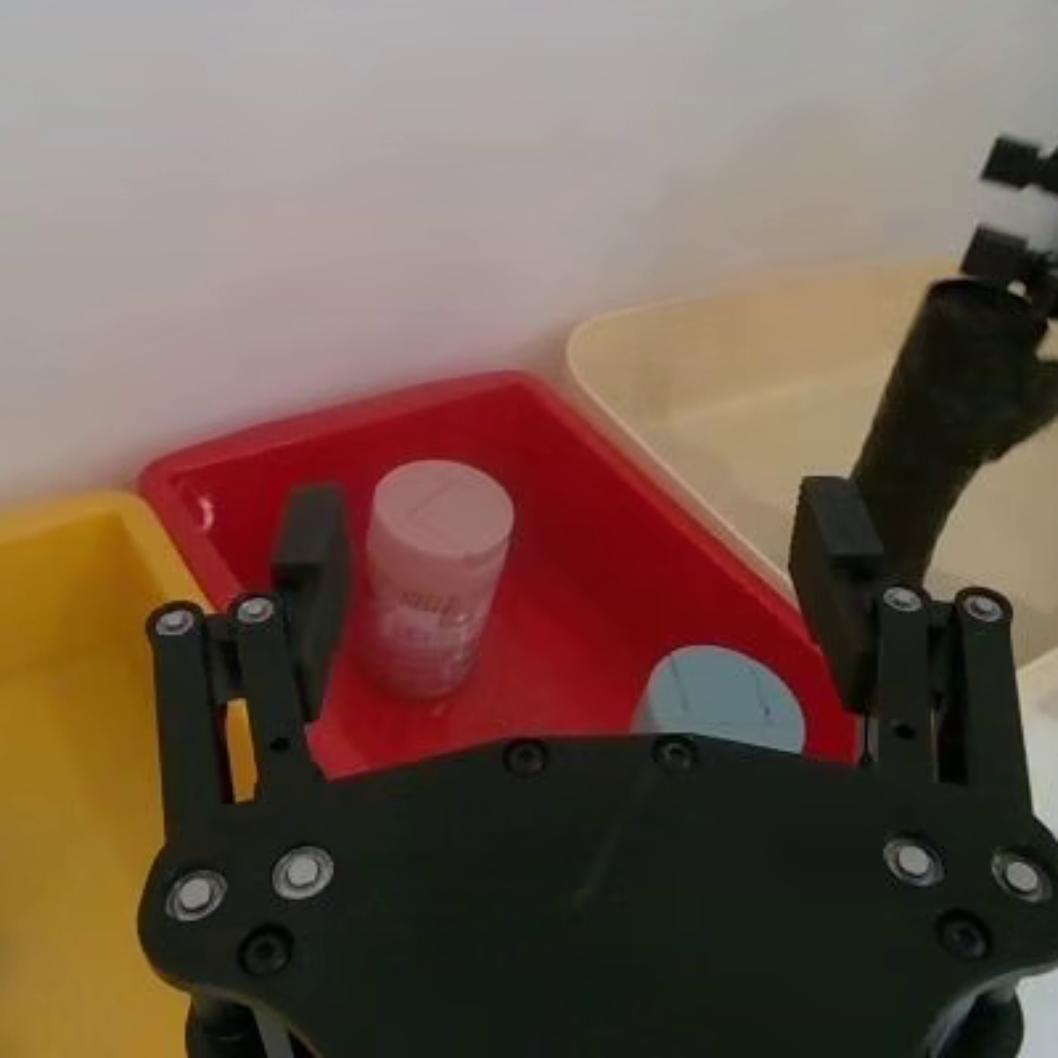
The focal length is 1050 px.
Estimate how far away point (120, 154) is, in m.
0.304
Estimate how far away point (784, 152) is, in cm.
56.9
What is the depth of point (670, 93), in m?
0.473
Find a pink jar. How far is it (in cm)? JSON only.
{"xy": [443, 522], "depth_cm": 37.3}
